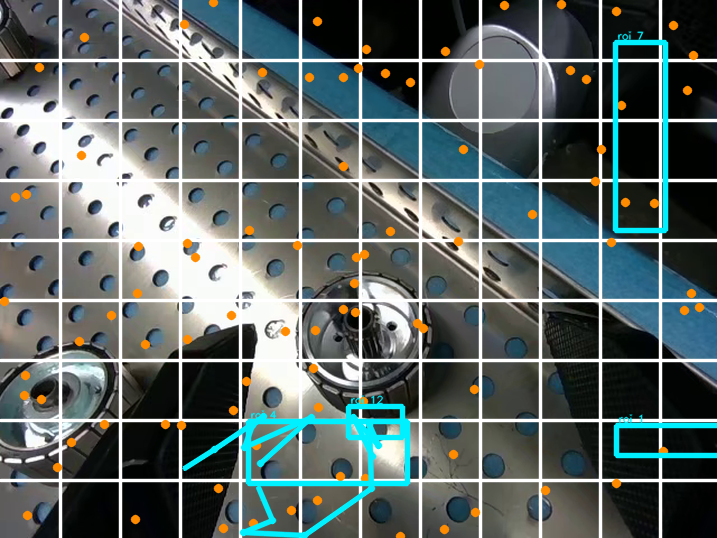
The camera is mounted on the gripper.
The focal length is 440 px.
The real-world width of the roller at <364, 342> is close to 0.037 metres.
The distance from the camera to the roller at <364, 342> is 0.116 metres.
